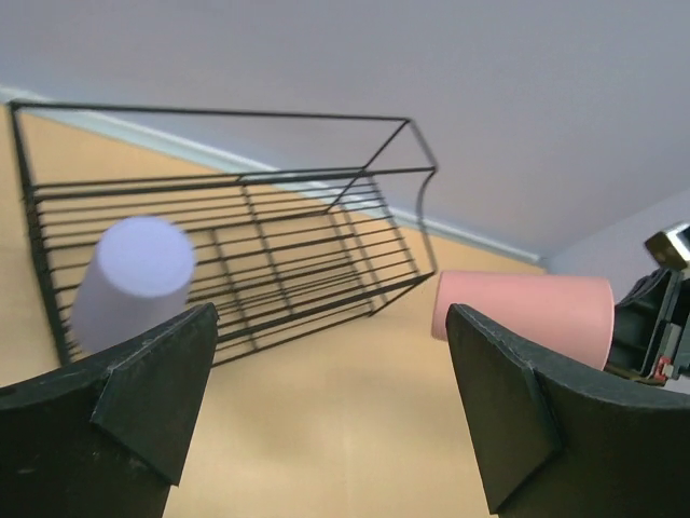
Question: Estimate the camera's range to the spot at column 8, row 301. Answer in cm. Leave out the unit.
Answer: 45.0

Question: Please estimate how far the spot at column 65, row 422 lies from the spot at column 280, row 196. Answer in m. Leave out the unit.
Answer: 0.658

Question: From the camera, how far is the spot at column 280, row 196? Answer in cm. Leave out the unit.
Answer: 71.1

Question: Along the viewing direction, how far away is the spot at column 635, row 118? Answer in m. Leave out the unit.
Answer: 0.671

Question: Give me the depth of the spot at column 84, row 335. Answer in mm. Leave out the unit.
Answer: 314

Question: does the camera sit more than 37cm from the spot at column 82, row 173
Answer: yes

